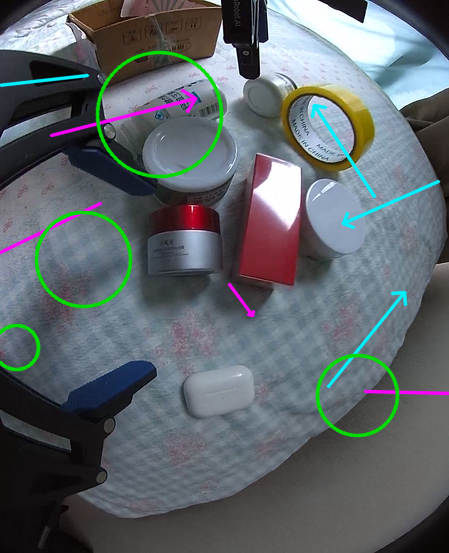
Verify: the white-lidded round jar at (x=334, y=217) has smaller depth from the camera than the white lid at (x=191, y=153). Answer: No
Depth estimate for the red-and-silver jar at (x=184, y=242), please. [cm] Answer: Approximately 13.3 cm
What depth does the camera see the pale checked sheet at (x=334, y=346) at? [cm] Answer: Approximately 17.9 cm
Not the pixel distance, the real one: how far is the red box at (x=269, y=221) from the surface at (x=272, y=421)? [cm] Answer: Approximately 18.2 cm
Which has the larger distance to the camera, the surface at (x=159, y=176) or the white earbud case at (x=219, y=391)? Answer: The white earbud case at (x=219, y=391)
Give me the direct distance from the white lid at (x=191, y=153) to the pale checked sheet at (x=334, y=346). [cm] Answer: Approximately 20.8 cm
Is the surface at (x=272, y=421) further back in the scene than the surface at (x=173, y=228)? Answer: Yes
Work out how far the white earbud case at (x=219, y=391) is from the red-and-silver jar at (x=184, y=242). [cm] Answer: Approximately 11.7 cm
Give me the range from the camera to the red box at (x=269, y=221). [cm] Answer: Approximately 14.1 cm
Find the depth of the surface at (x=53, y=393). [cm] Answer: Approximately 14.8 cm
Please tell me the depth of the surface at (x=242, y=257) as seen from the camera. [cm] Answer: Approximately 13.7 cm
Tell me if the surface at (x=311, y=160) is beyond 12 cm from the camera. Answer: Yes
